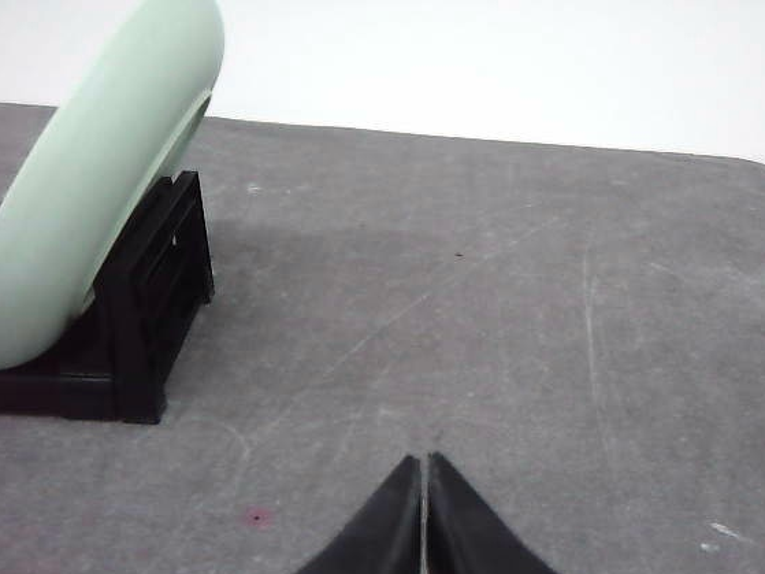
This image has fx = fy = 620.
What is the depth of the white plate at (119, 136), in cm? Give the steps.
True size ≈ 4.1 cm
Edges: (34, 145), (131, 208)
Size in pixels = sqrt((131 - 34)^2 + (208 - 145)^2) = 116 px
Depth = focal length * true size / size in pixels = 620 * 4.1 / 116 = 21.9 cm
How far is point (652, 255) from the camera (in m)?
0.484
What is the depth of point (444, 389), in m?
0.327
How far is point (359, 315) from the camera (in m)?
0.380
